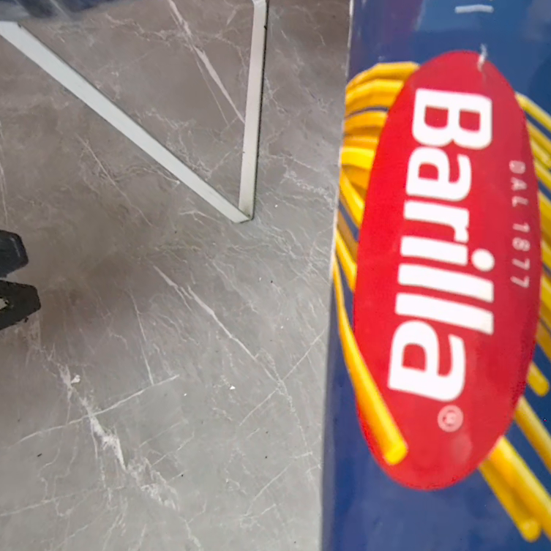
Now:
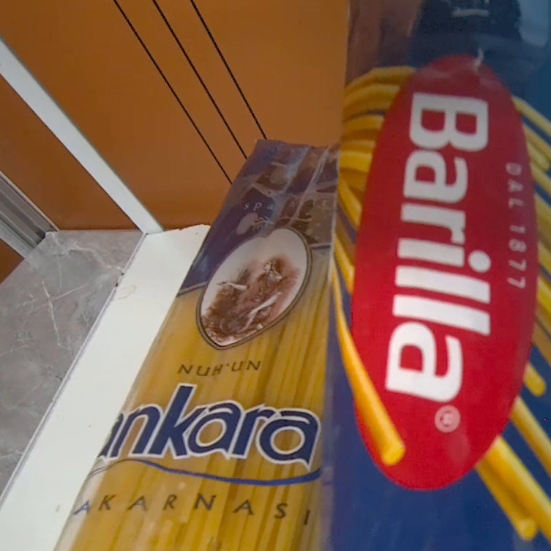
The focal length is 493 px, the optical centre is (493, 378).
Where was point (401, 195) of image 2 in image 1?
moved
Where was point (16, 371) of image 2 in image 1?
[2, 50]
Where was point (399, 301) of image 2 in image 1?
moved
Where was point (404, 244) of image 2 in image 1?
moved
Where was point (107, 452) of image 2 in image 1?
out of view
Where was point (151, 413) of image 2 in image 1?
out of view
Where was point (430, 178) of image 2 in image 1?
moved
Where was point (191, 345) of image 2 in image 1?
out of view
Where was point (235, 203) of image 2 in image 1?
out of view
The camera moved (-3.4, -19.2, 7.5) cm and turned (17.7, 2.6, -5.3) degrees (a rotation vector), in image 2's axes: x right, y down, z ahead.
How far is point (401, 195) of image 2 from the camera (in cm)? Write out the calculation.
In image 1: it moved, so can't triangulate
Estimated depth ≈ 7.9 cm
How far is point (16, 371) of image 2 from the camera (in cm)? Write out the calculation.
In image 1: (2, 50)
Lens distortion: small, but non-square pixels can throw off triangulation
Estimated depth ≈ 49.0 cm
